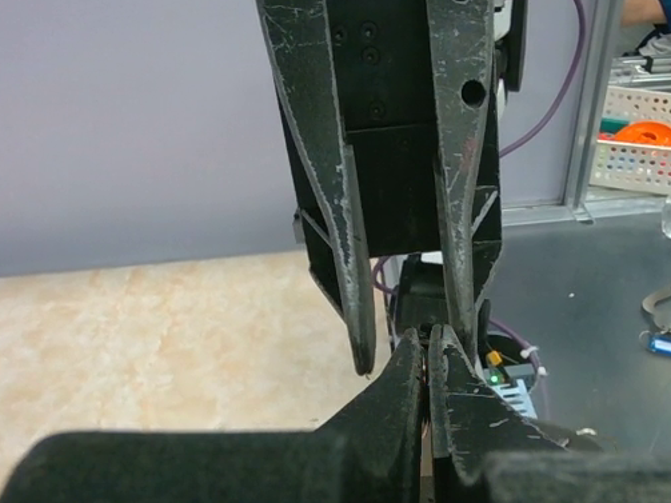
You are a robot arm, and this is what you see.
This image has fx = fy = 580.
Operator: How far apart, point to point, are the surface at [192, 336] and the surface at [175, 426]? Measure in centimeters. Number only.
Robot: 12.4
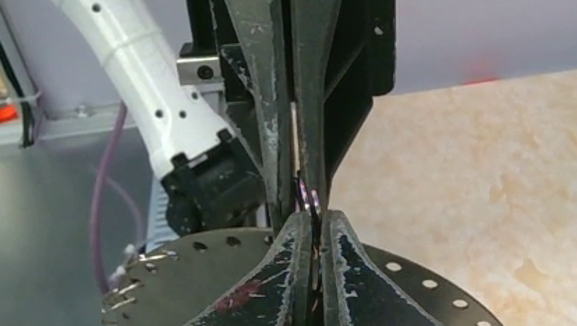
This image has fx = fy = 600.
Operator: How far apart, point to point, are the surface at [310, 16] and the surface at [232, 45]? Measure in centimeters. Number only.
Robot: 4.4
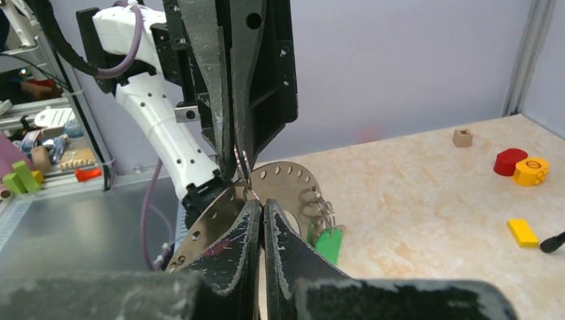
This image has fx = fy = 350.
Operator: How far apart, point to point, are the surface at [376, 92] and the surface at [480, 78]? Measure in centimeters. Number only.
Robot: 26.6
